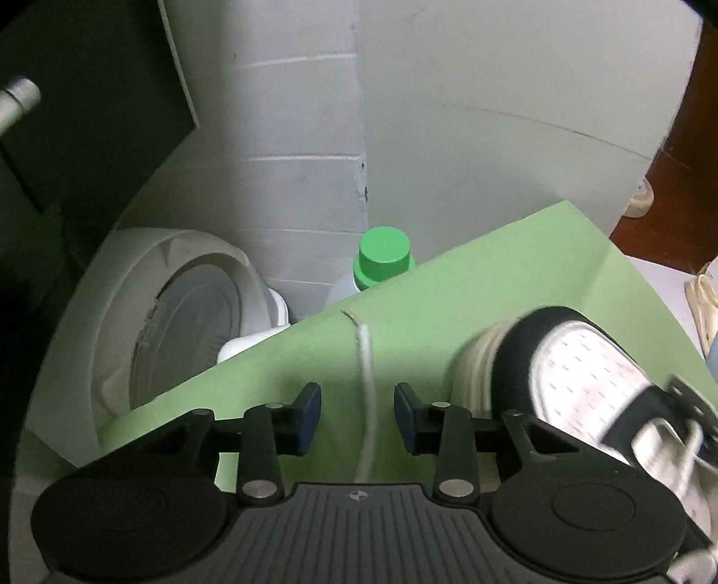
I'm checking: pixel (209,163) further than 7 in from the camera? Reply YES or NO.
YES
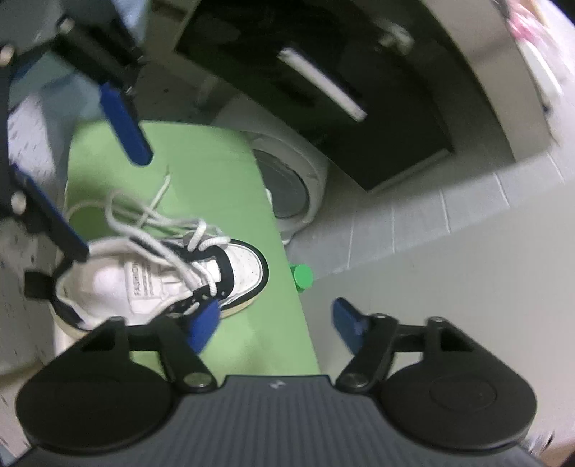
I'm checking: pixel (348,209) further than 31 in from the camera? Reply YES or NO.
NO
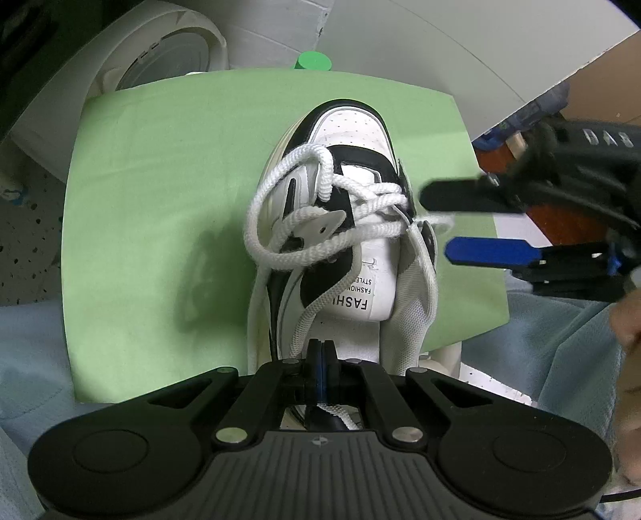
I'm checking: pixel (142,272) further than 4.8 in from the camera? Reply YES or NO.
YES
